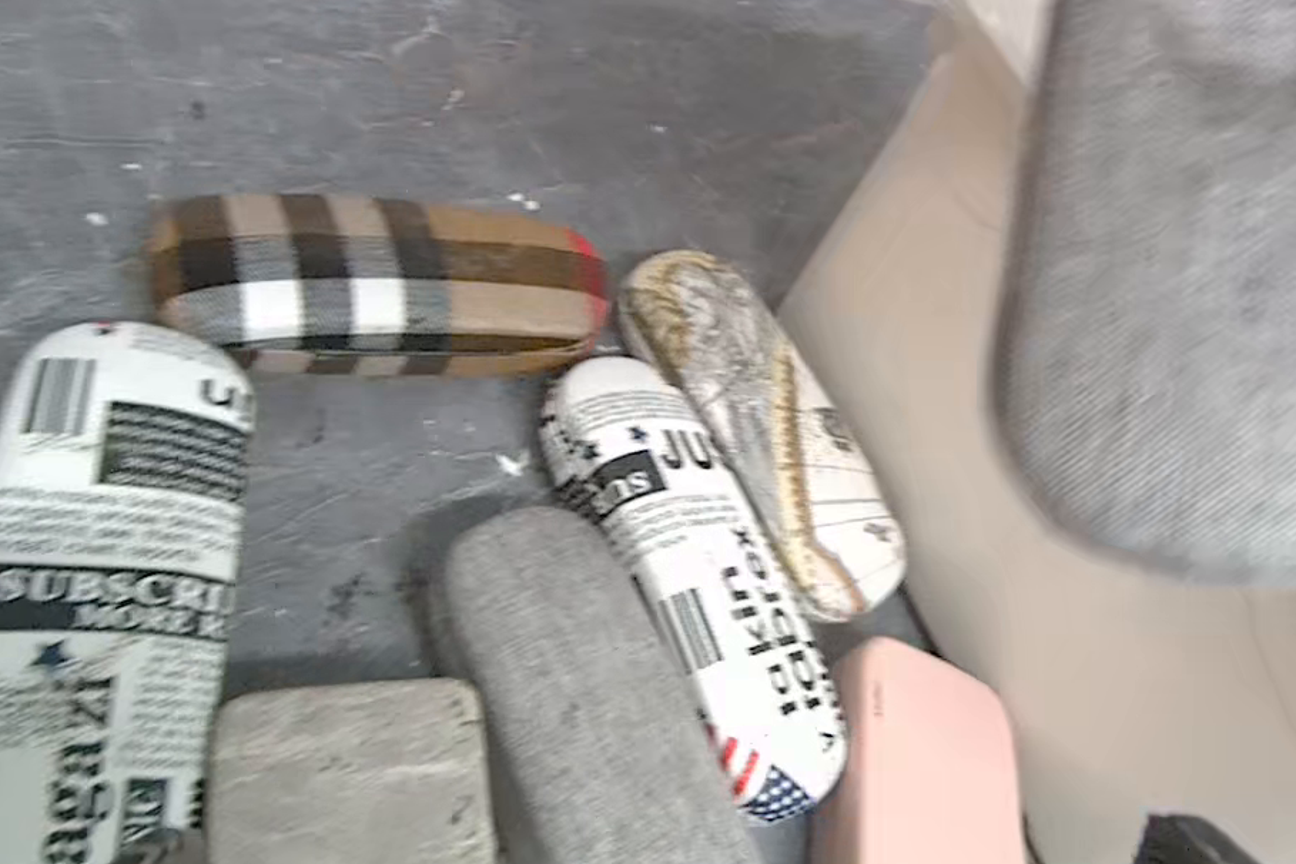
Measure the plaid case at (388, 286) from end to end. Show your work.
Physical size ≈ 15.7 cm
Edge pixels: (152, 278), (608, 294)
Size in pixels = √((608 − 152)² + (294 − 278)²) = 456 px
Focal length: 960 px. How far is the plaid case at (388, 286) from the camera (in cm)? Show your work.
Distance = focal length × physical size / size in pixels = 960 × 15.7 / 456 = 33.1 cm
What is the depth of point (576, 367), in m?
0.351
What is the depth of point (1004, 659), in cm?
36.2
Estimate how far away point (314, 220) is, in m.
0.324
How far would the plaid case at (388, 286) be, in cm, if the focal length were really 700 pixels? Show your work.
Distance = focal length × physical size / size in pixels = 700 × 15.7 / 456 = 24.1 cm
